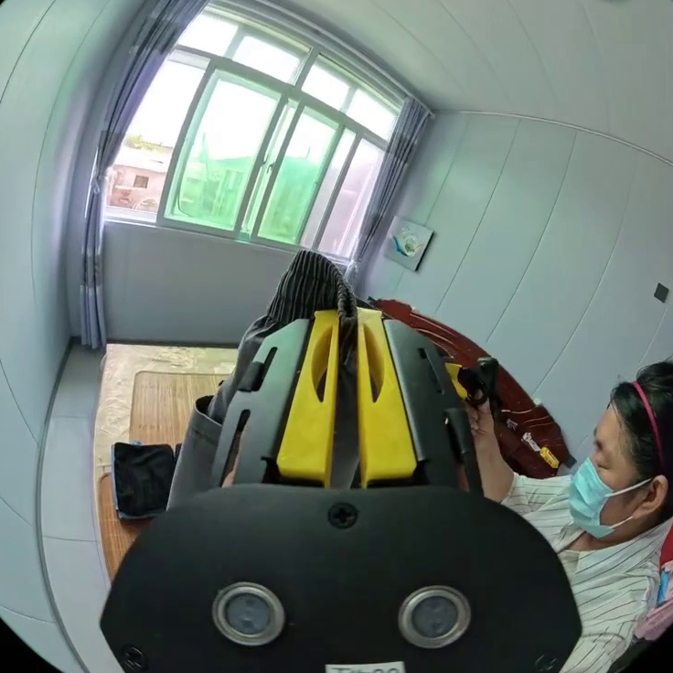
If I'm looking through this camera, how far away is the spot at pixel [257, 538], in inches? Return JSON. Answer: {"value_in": 1.8}
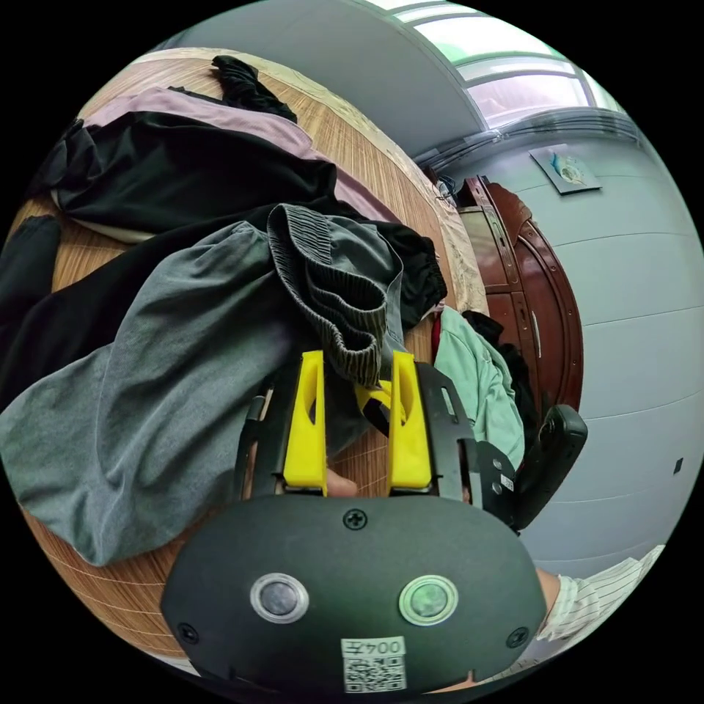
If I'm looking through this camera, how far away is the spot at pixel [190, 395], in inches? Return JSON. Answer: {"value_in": 6.0}
